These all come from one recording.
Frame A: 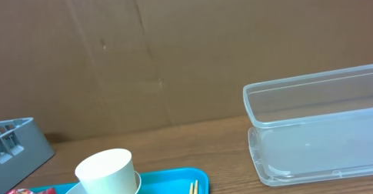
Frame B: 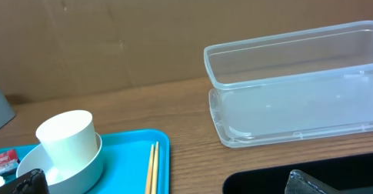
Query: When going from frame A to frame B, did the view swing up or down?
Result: down
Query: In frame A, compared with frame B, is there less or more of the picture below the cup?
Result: less
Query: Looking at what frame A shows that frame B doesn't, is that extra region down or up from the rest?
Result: up
